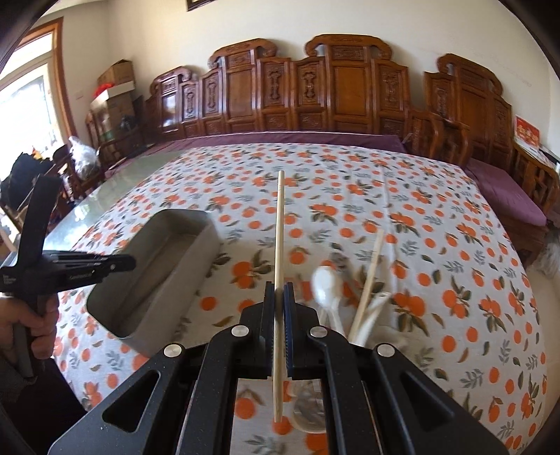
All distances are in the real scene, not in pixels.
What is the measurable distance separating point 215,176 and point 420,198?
1.573ft

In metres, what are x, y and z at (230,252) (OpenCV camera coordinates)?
(-0.070, 0.024, 0.305)

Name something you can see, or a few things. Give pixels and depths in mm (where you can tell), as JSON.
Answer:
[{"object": "bare glass strip", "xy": [116, 189]}, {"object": "white spoon", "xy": [324, 280], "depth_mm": 224}, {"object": "tray", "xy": [189, 270], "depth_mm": 237}, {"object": "long wooden chopstick", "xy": [279, 228]}]

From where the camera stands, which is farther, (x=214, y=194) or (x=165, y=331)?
(x=214, y=194)

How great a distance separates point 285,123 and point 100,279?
130.6 cm

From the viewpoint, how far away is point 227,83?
46.74 inches

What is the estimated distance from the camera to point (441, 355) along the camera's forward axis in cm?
15.3

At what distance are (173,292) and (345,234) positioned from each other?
245 millimetres

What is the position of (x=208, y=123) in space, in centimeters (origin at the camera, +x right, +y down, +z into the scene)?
(-51.7, -82.6, 137.3)

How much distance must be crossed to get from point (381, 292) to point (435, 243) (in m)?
0.141

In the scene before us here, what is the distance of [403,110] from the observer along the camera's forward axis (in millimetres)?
914

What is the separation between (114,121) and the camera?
1297mm

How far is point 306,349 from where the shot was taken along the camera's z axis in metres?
0.072

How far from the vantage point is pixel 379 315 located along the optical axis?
20.6 centimetres

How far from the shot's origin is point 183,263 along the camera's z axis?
0.739 feet

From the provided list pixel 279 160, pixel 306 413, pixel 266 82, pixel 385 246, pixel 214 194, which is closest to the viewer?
pixel 306 413

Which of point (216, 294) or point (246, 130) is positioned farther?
point (246, 130)

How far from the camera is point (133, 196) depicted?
0.517 metres
